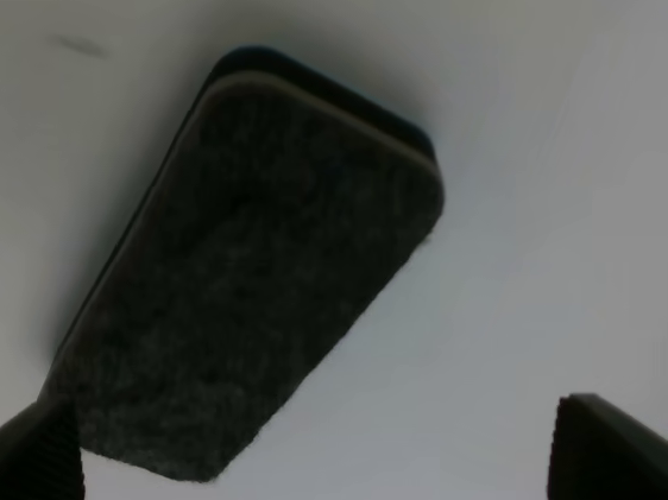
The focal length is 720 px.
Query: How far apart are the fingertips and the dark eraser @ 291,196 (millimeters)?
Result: Approximately 45 mm.
